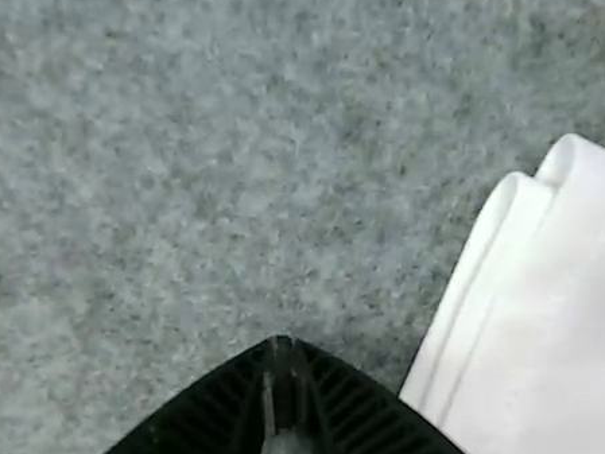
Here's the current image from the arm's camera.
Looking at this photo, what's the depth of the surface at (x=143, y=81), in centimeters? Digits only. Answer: 11.8
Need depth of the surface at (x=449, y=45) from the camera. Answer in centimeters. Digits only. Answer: 11.7
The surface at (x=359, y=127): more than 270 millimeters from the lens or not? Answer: nope
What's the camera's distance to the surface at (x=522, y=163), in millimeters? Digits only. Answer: 120
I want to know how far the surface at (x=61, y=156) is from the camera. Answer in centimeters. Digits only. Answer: 11.9
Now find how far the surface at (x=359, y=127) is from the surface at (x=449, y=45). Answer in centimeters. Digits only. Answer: 2.3
